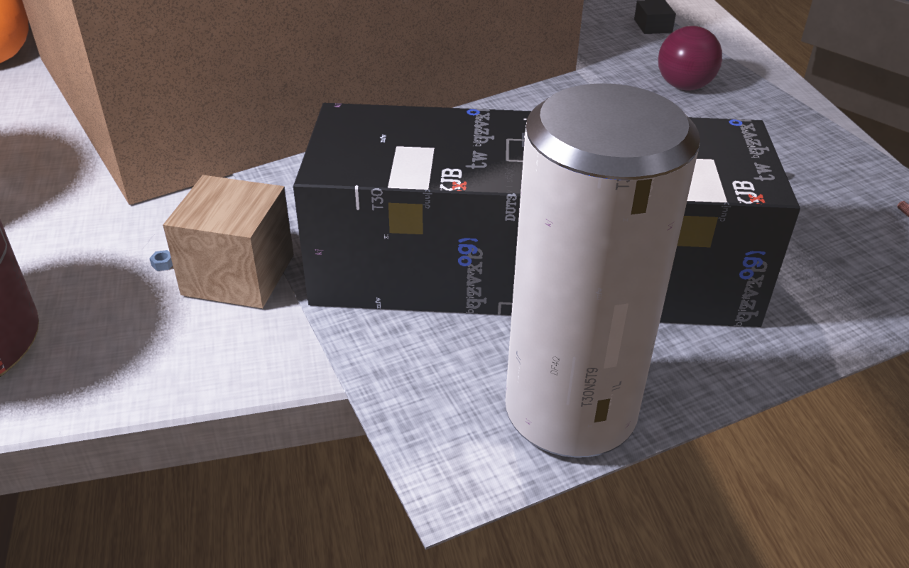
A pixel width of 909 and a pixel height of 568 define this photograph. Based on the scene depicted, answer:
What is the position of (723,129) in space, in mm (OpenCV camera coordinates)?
(122, -70, 392)

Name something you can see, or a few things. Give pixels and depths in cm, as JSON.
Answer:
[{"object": "can", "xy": [594, 261], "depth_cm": 26.7}, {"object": "cube", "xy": [230, 241], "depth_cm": 37.3}]

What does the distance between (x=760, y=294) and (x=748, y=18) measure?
2.437m

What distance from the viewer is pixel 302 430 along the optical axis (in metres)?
0.365

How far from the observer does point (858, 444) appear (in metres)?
1.334

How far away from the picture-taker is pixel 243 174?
1.575 ft

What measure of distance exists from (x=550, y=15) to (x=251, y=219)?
0.857ft

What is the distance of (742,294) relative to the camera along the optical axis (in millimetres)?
377

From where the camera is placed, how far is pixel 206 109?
0.450m

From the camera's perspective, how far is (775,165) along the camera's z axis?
37.0cm

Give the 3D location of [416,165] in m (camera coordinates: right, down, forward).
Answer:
(-0.016, -0.050, 0.366)

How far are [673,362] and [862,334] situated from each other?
3.55 inches

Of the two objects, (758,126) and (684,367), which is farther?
(758,126)

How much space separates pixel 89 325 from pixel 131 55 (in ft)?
0.428

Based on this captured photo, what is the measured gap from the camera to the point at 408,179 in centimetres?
35.8

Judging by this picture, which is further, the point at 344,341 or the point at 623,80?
the point at 623,80

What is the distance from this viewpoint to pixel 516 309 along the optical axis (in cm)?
30.6

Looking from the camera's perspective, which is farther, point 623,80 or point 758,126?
point 623,80
